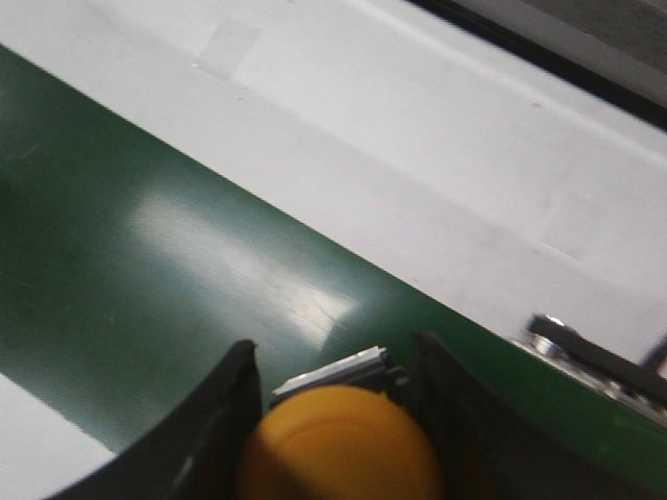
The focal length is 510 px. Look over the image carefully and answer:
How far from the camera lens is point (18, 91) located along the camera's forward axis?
0.299m

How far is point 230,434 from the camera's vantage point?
0.084 meters

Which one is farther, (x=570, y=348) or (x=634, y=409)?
(x=570, y=348)

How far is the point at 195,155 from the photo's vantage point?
1.171ft

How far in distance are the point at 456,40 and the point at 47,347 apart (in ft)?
1.059

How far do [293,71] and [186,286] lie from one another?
0.594 feet

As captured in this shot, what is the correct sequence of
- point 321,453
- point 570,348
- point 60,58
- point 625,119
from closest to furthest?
point 321,453 → point 570,348 → point 625,119 → point 60,58

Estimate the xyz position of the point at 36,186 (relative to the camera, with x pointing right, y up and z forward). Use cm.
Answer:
(-16.2, 2.8, 28.7)

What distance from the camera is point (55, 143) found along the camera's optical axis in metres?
0.291

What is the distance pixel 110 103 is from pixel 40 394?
0.669 feet

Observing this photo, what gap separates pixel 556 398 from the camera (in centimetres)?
24.7

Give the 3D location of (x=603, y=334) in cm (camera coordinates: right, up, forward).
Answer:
(16.8, -5.9, 31.7)

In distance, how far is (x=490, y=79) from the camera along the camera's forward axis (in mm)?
359

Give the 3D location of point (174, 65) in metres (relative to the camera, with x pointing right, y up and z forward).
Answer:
(-0.112, 0.124, 0.371)

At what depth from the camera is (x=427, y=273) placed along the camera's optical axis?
1.084 ft

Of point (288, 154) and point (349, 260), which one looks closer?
point (349, 260)

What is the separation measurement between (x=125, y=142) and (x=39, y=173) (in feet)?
0.167

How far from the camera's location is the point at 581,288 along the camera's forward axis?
12.76 inches

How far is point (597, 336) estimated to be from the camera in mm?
316

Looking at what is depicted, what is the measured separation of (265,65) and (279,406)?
318 millimetres

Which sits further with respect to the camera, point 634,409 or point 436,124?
point 436,124

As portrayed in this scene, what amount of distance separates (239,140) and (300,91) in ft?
0.183

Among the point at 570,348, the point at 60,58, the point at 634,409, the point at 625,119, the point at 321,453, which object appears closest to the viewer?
the point at 321,453
